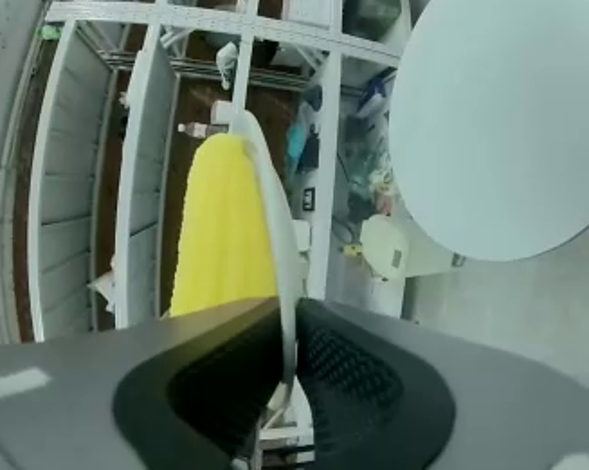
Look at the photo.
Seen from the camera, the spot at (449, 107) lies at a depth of three hundred sixty-nine millimetres.
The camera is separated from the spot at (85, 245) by one thousand four hundred twenty millimetres.
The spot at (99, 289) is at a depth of one thousand one hundred eighty-eight millimetres.
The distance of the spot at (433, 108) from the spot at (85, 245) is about one thousand eight hundred twenty-one millimetres.
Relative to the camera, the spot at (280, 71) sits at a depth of one thousand five hundred forty-one millimetres.
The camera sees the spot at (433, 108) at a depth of four hundred four millimetres.
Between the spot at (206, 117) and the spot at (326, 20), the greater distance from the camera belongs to the spot at (206, 117).
